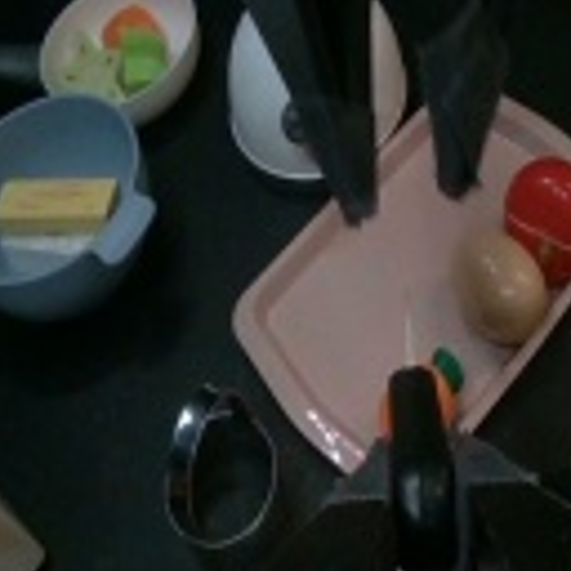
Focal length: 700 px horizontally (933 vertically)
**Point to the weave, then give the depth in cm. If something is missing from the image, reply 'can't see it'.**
can't see it

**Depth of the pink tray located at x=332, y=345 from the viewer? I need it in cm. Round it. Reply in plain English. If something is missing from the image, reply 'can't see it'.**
Around 41 cm.

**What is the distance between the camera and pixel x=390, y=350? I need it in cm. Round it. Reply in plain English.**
Somewhere near 40 cm.

